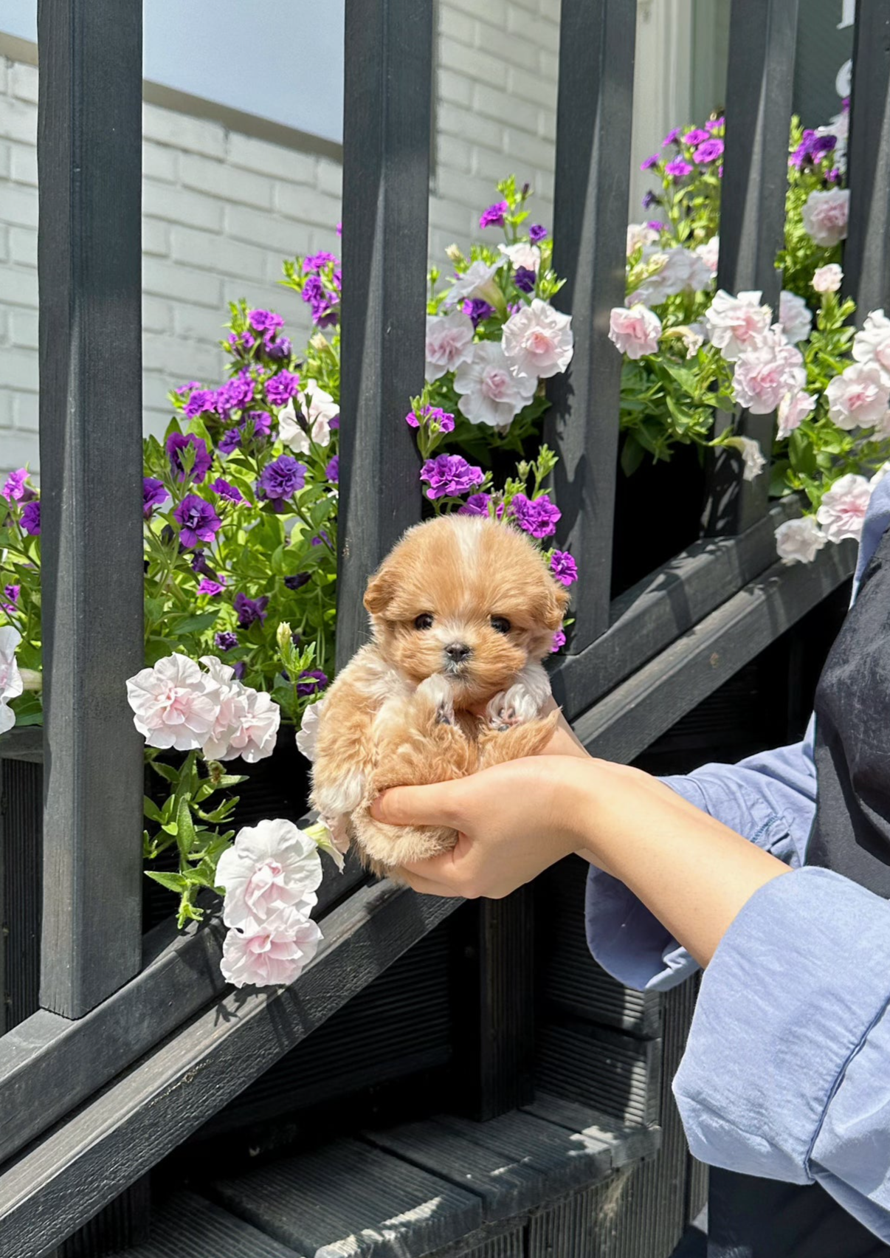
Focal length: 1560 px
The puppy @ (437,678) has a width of 9.1 cm.
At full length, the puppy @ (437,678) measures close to 16.0 cm.
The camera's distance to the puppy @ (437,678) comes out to 68.6 cm.
